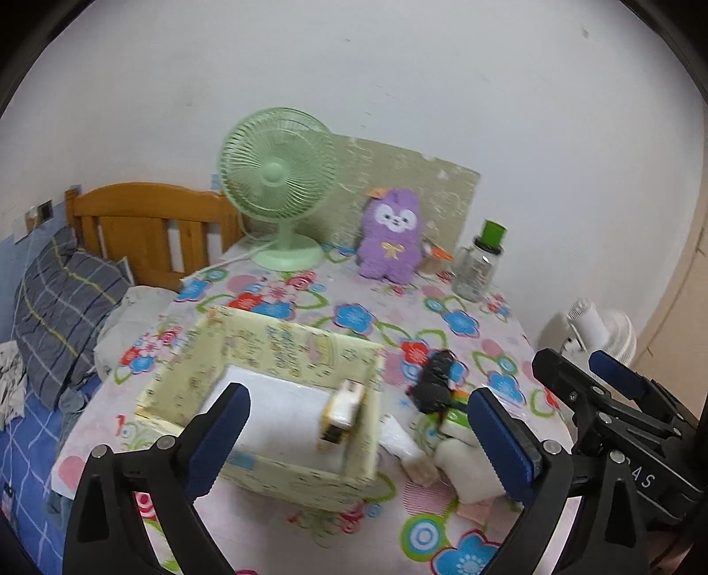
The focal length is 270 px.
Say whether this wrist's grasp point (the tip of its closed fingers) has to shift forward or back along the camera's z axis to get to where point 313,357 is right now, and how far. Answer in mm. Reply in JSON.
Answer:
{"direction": "forward", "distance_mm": 161}

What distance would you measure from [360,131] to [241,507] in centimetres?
70.8

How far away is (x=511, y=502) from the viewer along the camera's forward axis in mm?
229

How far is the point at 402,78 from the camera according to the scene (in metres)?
0.451

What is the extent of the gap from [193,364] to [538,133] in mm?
843

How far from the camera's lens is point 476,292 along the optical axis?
1.917ft

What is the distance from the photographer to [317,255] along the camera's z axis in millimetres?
608

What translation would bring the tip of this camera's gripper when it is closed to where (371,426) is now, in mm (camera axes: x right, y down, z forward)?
(12, 58, 71)

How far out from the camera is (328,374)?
0.302 meters

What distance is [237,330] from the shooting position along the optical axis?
0.939 feet

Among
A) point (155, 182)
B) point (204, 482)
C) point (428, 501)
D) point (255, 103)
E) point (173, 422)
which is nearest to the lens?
point (204, 482)

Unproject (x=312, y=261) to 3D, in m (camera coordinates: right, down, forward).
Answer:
(-0.097, -0.106, 0.592)

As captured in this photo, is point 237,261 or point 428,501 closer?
point 428,501

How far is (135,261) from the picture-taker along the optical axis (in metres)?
0.733

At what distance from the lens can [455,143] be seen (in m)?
0.532

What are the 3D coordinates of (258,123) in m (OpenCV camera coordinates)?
(-0.161, -0.303, 0.349)

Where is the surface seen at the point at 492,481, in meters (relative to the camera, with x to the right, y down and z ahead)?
(0.141, 0.178, 0.215)

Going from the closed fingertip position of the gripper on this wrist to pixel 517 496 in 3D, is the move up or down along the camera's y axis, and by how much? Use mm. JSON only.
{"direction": "down", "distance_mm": 24}

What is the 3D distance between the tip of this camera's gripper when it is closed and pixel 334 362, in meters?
0.165

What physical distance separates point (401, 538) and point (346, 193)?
2.222 ft

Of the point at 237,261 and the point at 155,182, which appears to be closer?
the point at 237,261

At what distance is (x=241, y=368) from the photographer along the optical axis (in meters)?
0.318

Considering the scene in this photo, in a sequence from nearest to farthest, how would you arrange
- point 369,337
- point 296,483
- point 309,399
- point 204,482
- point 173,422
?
point 204,482, point 296,483, point 173,422, point 309,399, point 369,337

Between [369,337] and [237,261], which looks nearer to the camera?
[369,337]

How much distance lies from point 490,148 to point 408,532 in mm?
750

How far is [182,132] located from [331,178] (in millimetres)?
526

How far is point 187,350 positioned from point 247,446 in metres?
0.116
